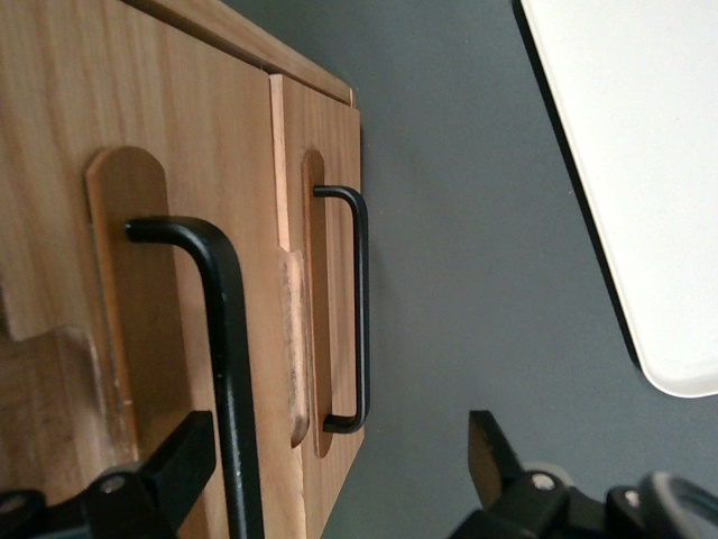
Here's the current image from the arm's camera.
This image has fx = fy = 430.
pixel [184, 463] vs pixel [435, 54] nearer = pixel [184, 463]
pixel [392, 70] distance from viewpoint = 362 mm
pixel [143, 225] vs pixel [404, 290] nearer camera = pixel [143, 225]
